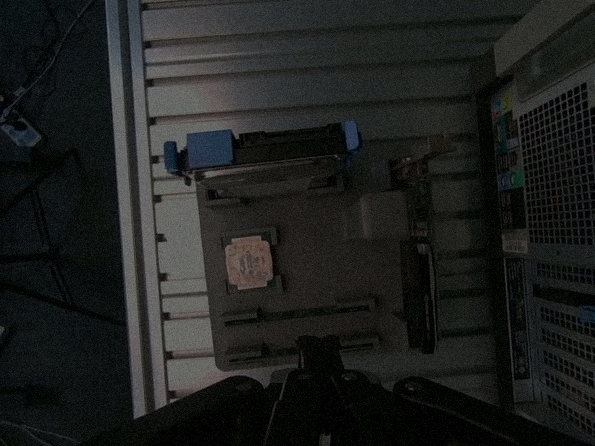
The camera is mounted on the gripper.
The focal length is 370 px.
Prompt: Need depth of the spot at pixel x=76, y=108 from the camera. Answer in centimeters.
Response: 119.3 centimeters.

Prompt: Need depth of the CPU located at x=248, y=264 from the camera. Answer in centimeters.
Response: 34.7 centimeters.

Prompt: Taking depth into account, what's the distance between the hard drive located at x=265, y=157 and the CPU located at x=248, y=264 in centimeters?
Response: 15.4 centimeters.

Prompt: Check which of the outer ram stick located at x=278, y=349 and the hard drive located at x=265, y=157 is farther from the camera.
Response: The outer ram stick.

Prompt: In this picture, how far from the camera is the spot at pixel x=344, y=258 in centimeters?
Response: 36.1 centimeters.

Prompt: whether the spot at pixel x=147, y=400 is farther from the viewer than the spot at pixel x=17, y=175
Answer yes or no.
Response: No.

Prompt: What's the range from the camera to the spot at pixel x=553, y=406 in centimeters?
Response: 32.8 centimeters.

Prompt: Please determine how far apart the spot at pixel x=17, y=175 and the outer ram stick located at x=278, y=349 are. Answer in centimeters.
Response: 126.0 centimeters.

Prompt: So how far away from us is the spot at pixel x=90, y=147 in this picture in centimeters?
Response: 118.8 centimeters.

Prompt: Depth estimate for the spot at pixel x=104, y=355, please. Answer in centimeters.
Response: 118.5 centimeters.

